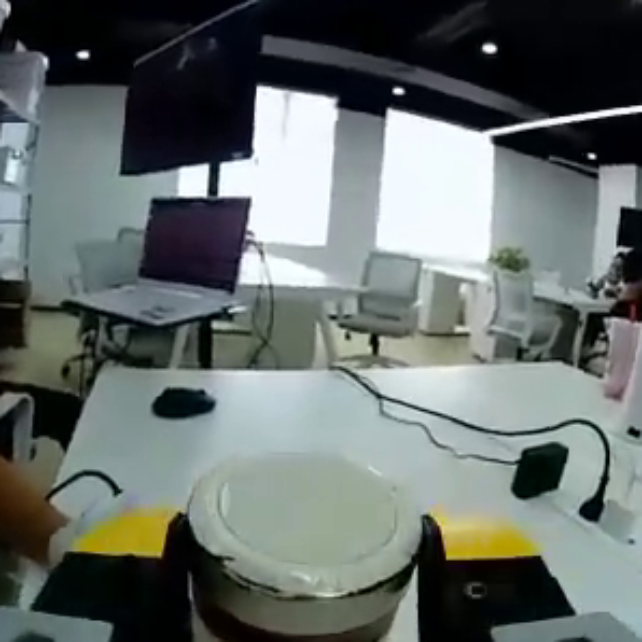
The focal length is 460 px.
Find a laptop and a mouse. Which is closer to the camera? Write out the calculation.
Laptop: pixel (194, 235), depth ≈ 107.9 cm
Mouse: pixel (175, 403), depth ≈ 66.2 cm
Depths: 66.2 < 107.9
Closer to the camera: mouse
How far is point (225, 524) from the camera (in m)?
0.095
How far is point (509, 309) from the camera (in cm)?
327.2
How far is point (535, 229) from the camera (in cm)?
534.7
